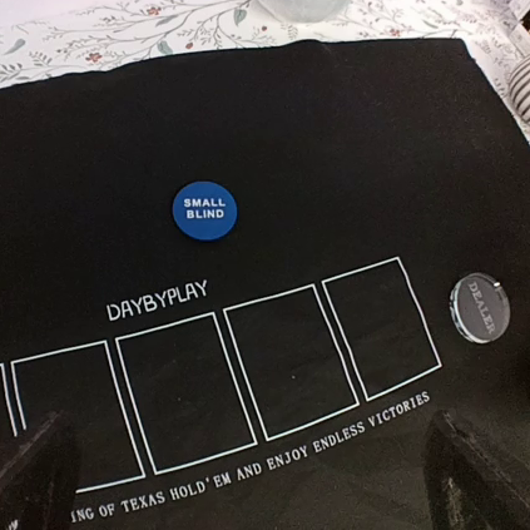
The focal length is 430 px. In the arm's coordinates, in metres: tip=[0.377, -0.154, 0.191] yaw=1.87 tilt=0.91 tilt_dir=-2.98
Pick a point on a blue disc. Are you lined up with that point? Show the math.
Blue disc: pixel (206, 209)
Spot straight below the gripper: (205, 425)
Offset right in the picture ≈ -0.004 m
Offset up in the picture ≈ 0.155 m
Picture right, in the arm's axes = (cos(yaw), sin(yaw)) = (cos(1.87), sin(1.87)) = (-0.295, 0.956)
Picture up, in the arm's axes = (-sin(yaw), cos(yaw)) = (-0.956, -0.295)
Move = offset right * picture right + offset up * picture up = -0.004 * (-0.295, 0.956) + 0.155 * (-0.956, -0.295) = (-0.147, -0.050) m
New position = tip + move = (0.377, -0.154) + (-0.147, -0.050) = (0.230, -0.204) m
Distance to move = sqrt((-0.147)^2 + (-0.050)^2) = 0.155 m
Lined up (within 0.02 m)? 0.155 >= 0.02, so no
